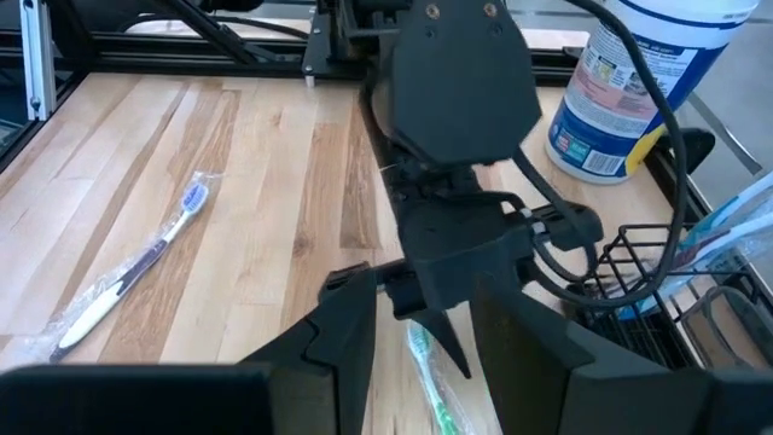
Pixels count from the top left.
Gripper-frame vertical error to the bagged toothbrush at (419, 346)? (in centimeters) down: 15cm
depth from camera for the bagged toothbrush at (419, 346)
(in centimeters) 31cm
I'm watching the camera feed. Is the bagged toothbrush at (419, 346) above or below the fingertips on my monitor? below
